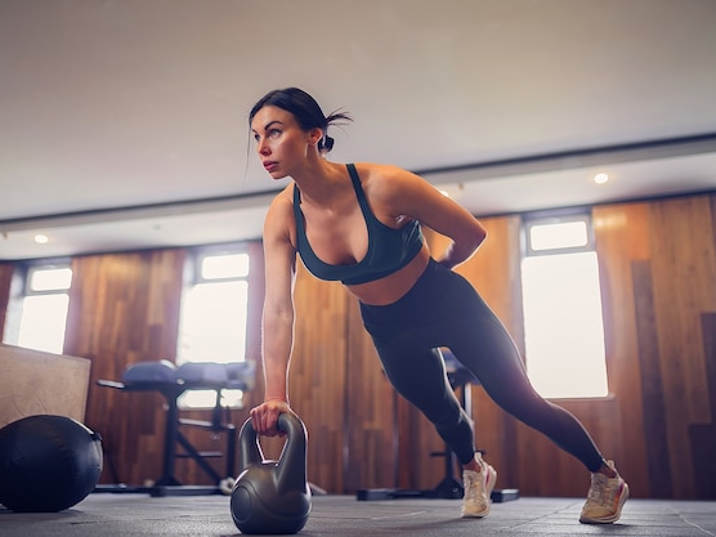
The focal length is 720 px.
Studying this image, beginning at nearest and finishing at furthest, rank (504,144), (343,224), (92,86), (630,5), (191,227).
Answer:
(343,224) → (630,5) → (92,86) → (504,144) → (191,227)

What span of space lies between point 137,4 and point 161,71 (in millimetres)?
650

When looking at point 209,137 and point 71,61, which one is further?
point 209,137

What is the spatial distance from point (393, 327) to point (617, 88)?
3.21m

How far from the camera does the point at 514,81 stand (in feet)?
14.4

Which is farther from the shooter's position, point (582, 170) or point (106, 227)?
point (106, 227)

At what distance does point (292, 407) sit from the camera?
638 cm

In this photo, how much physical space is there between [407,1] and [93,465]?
8.58 ft

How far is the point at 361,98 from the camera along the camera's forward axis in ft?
15.1

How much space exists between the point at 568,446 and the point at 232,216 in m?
4.78

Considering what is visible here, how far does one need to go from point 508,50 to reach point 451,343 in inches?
102

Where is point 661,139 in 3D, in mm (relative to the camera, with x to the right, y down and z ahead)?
(2179, -926, 5185)

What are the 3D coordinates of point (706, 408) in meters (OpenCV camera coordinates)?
(2.59, 1.05, 5.38)

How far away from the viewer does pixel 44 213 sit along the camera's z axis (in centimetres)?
668

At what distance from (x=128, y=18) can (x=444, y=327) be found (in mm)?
2737

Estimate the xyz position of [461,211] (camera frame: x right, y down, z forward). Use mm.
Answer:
(273, -149, 1889)

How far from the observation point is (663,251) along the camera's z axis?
5787 mm

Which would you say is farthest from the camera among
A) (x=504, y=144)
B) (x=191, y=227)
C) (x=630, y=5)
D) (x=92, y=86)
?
(x=191, y=227)

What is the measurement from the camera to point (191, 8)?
3.66 metres

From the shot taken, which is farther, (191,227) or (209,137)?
(191,227)

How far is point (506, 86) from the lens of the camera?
445cm

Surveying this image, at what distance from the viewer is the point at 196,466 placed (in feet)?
21.1

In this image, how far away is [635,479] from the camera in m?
5.40
